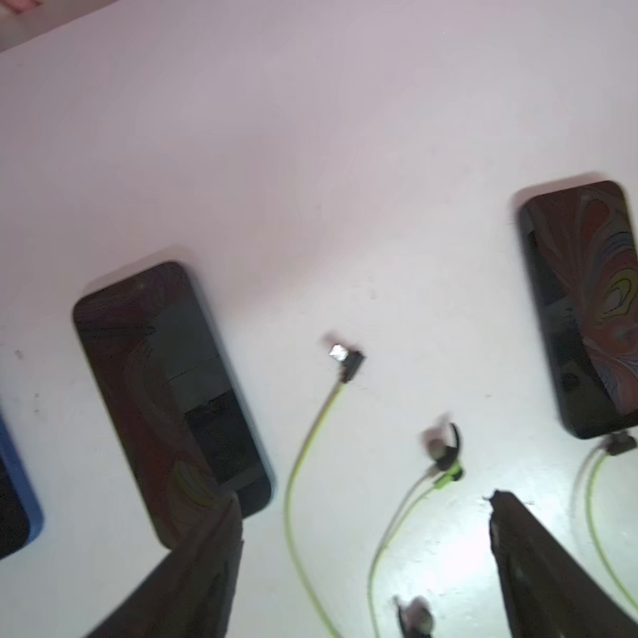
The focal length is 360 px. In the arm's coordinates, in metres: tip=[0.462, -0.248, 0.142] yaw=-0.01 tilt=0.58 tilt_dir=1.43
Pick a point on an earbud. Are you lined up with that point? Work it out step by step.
Earbud: pixel (444, 453)
Spot straight below the gripper: (348, 425)
Gap right in the picture: about 0.057 m
Gap up in the picture: about -0.014 m
Picture right, in the arm's axes = (cos(yaw), sin(yaw)) = (cos(-0.01), sin(-0.01)) = (1.000, -0.010)
Picture up, in the arm's axes = (-sin(yaw), cos(yaw)) = (0.010, 1.000)
Move = gap right * picture right + gap up * picture up = 0.057 * (1.000, -0.010) + (-0.014) * (0.010, 1.000) = (0.057, -0.015) m
Target = tip + move = (0.462, -0.248) + (0.057, -0.015) = (0.519, -0.263) m
Distance to move = sqrt(0.057^2 + (-0.015)^2) = 0.059 m
Lined up (within 0.02 m)? 0.059 >= 0.02, so no
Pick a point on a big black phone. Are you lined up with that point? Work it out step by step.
Big black phone: pixel (574, 222)
Spot straight below the gripper: (348, 425)
Gap right in the picture: about 0.145 m
Gap up in the picture: about 0.119 m
Picture right, in the arm's axes = (cos(yaw), sin(yaw)) = (cos(-0.01), sin(-0.01)) = (1.000, -0.010)
Picture up, in the arm's axes = (-sin(yaw), cos(yaw)) = (0.010, 1.000)
Move = gap right * picture right + gap up * picture up = 0.145 * (1.000, -0.010) + 0.119 * (0.010, 1.000) = (0.146, 0.118) m
Target = tip + move = (0.462, -0.248) + (0.146, 0.118) = (0.608, -0.130) m
Distance to move = sqrt(0.146^2 + 0.118^2) = 0.188 m
Lined up (within 0.02 m)? 0.188 >= 0.02, so no
